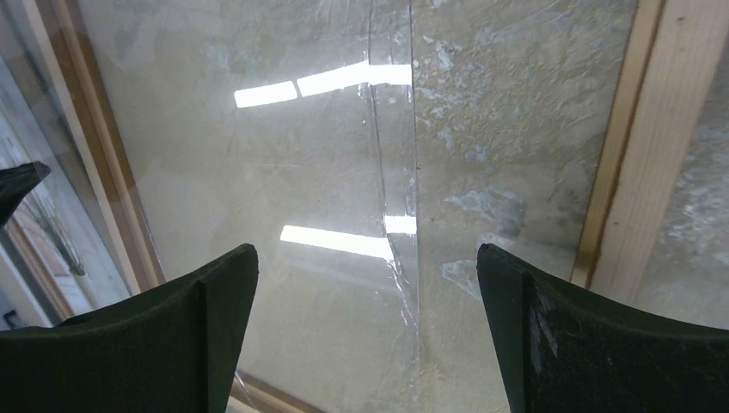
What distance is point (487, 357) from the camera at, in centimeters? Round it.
19 centimeters
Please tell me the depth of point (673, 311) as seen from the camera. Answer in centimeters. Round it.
14 centimeters
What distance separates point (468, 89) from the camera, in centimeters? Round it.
14 centimeters
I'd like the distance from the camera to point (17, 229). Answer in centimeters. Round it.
44 centimeters
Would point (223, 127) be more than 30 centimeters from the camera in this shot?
No
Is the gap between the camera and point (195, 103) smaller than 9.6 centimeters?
No
